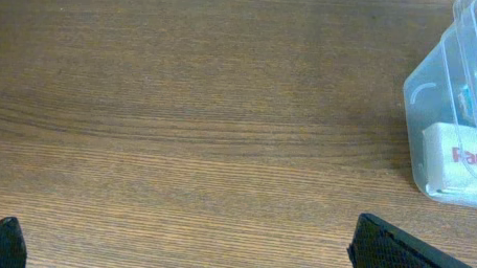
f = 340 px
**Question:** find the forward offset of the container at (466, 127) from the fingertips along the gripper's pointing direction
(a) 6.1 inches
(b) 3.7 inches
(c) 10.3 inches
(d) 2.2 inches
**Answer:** a

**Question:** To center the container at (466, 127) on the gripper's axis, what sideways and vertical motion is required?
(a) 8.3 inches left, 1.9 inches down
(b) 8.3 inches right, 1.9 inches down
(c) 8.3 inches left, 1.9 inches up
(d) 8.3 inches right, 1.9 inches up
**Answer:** b

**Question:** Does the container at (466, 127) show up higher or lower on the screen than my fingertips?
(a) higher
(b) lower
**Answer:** a

